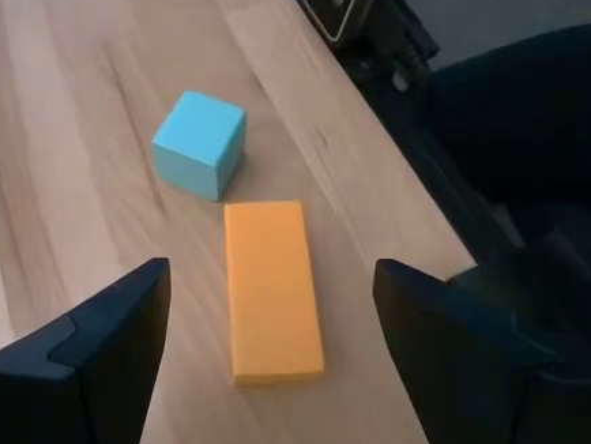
### Let me know the length of the orange bar.
Best guess, 6.1 cm.

### Say the depth of the orange bar.
The camera is 13.8 cm from the orange bar.

### is the light blue cube thinner than 1 cm across
Write 1 for yes and 0 for no.
0

### i need the depth for the light blue cube
Looks like 17.4 cm.

### Please work out how wide the orange bar is.
That'd be about 2.8 cm.

### Distance of the light blue cube located at (198, 142) relative to the orange bar located at (277, 353)?
About 8.4 cm apart.

